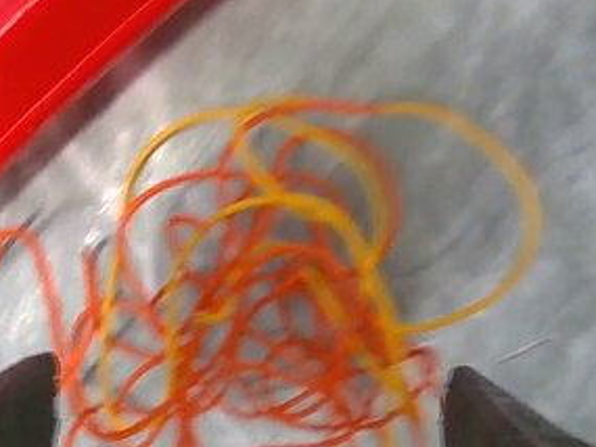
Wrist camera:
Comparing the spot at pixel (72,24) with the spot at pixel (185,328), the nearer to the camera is the spot at pixel (72,24).
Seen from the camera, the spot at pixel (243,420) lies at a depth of 24 centimetres.
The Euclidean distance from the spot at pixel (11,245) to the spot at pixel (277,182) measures 8 centimetres.
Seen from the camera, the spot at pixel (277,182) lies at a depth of 23 centimetres.
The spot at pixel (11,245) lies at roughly 23 centimetres from the camera.
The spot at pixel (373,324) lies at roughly 23 centimetres from the camera.
